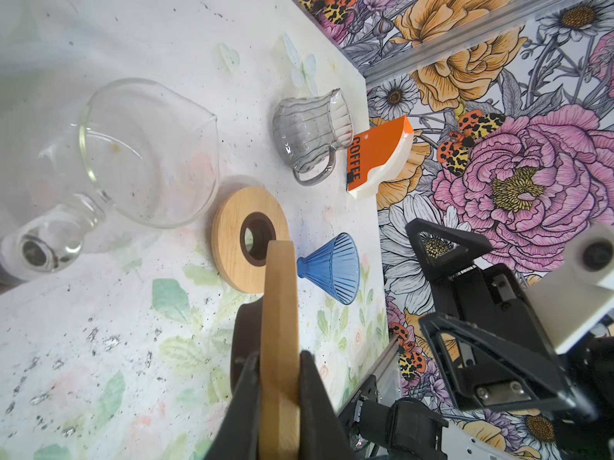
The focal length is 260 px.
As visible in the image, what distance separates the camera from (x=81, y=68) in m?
0.186

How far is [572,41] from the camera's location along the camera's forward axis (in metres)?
0.592

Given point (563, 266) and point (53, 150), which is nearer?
point (53, 150)

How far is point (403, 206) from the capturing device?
0.788 m

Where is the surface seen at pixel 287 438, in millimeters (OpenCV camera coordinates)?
(-6, 53, 72)

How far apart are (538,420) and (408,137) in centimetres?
65.8

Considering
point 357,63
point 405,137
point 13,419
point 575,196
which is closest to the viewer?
point 13,419

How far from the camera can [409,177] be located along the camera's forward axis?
2.545 feet

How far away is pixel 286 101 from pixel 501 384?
36.7 centimetres

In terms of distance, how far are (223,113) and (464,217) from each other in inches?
25.73

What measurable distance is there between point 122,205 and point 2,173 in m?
0.073

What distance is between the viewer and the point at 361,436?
1.725 feet

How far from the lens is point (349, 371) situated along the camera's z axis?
0.543 metres

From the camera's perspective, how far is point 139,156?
221 millimetres

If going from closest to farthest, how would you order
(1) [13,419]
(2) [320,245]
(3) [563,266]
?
1. (1) [13,419]
2. (3) [563,266]
3. (2) [320,245]

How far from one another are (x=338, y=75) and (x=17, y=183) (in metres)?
0.600

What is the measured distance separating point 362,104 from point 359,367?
0.613 m

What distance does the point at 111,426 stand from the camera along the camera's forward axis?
0.193 meters

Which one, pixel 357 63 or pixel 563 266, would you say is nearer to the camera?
pixel 563 266

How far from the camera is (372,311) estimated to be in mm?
666

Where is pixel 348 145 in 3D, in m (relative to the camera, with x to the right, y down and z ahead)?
(0.057, -0.113, 0.373)

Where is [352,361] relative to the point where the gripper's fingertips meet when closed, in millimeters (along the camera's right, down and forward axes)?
(101, 204, 460)

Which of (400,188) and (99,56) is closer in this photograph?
(99,56)

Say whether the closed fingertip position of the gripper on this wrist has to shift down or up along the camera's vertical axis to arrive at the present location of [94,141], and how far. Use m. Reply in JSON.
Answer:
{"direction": "up", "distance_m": 0.115}

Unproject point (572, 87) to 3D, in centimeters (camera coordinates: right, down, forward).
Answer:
(55.2, -28.0, 59.6)

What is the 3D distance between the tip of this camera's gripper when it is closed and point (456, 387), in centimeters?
17.0

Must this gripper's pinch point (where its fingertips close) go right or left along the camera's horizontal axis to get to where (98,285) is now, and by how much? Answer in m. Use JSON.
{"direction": "left", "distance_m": 0.154}
